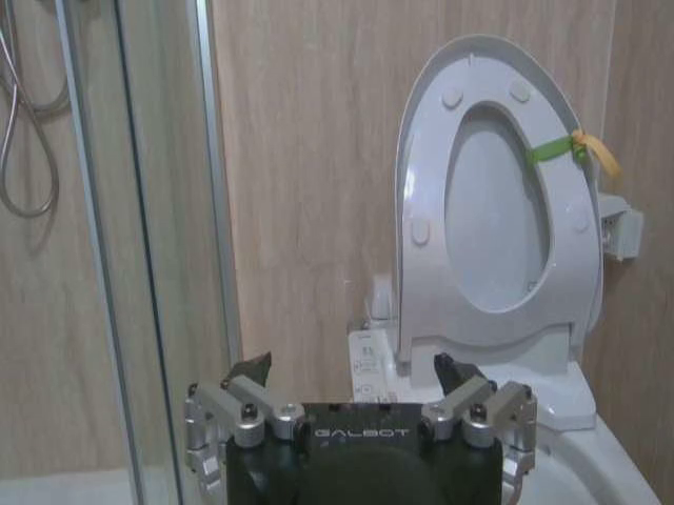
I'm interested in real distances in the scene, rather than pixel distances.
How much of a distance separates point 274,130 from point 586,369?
1.092 metres

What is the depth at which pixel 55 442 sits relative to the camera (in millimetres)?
993

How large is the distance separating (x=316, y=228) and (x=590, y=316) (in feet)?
2.102

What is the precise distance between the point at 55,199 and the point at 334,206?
2.440 feet

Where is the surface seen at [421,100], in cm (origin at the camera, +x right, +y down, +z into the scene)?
(16.9, -23.5, 68.9)

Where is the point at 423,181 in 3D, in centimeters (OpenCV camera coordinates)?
(16.4, -10.5, 65.4)

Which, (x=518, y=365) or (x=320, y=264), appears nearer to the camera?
(x=518, y=365)

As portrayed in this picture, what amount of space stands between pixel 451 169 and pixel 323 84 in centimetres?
40.7

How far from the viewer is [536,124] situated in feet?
2.150

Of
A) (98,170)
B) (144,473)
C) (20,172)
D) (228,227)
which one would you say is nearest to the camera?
(98,170)

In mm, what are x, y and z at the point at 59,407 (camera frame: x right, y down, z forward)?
(-807, 334, 980)

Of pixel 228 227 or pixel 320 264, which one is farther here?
pixel 320 264

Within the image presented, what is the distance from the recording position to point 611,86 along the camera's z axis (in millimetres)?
954

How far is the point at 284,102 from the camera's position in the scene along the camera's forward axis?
911mm

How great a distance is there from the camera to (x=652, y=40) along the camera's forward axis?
841 mm

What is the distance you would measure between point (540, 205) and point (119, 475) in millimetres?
1234

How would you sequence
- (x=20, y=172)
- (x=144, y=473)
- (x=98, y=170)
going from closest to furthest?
(x=98, y=170), (x=144, y=473), (x=20, y=172)

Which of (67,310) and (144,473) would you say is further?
(67,310)

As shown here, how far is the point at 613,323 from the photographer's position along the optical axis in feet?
3.146

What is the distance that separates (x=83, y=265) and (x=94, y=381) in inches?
10.04

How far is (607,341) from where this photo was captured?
982mm

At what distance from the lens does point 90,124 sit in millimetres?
432

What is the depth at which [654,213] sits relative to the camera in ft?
2.750
